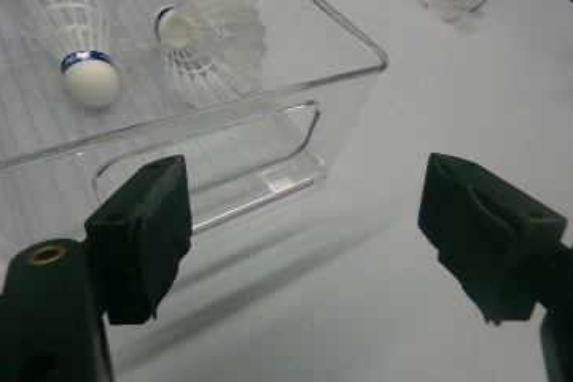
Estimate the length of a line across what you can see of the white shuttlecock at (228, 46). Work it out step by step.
Actual span ≈ 6.7 cm
Opposite edges: (162, 60), (264, 39)
Span in the image = √((264 − 162)² + (60 − 39)²) = 104 px
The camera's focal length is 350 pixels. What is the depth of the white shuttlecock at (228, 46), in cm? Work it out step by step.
Depth = focal length × actual span / span in the image = 350 × 6.7 / 104 = 22.5 cm
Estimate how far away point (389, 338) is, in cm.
15.4
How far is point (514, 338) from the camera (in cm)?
16.7
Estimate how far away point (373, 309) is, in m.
0.161
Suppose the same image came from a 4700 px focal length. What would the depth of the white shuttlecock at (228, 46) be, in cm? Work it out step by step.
Depth = focal length × actual span / span in the image = 4700 × 6.7 / 104 = 302.8 cm
